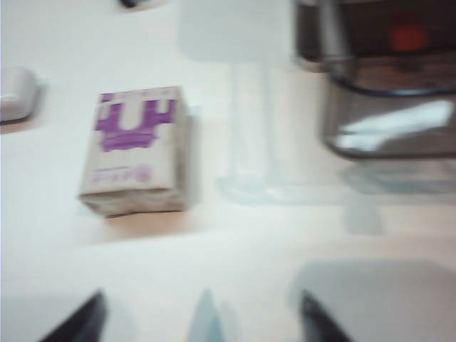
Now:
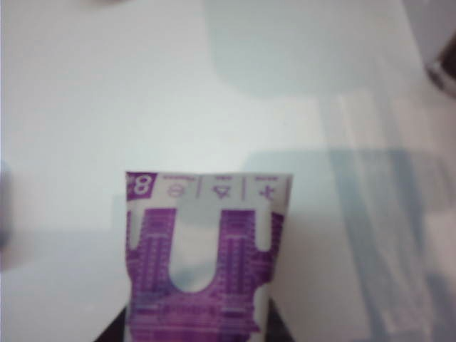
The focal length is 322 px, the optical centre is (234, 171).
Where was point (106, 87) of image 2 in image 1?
[119, 57]
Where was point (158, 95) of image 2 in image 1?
[146, 64]
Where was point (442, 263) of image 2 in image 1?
[271, 152]
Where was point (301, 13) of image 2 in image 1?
[233, 33]
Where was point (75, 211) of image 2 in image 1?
[86, 113]
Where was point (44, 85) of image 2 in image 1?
[86, 54]
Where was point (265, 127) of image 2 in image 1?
[199, 83]
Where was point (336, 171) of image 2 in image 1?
[230, 106]
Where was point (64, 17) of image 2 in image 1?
[106, 23]
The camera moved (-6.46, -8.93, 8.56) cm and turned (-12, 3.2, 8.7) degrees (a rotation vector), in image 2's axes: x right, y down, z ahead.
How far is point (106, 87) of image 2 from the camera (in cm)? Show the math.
Same point in image 1: (119, 57)
Lens distortion: small
With the camera's turn undone = (119, 57) rotated by (12, -3.2, -8.7) degrees = (62, -6)
Shift in y = -6 − 87 = -93 px
Pixels from centre = -6 − 171 = -177 px
Depth = (focal length × move down − pixels from centre × move ahead) / shift = (322 × (-8.93) − (-177) × 8.56) / (-93) = (-2875.46 − (-1515.12)) / (-93) = -1360.34 / (-93) = 14.6 cm
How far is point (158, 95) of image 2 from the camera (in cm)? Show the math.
Same point in image 1: (146, 64)
Lens distortion: small
With the camera's turn undone = (146, 64) rotated by (12, -3.2, -8.7) degrees = (94, -2)
Shift in y = -2 − 95 = -97 px
Pixels from centre = -2 − 171 = -173 px
Depth = (focal length × move down − pixels from centre × move ahead) / shift = (322 × (-8.93) − (-173) × 8.56) / (-97) = (-2875.46 − (-1480.88)) / (-97) = -1394.58 / (-97) = 14.4 cm
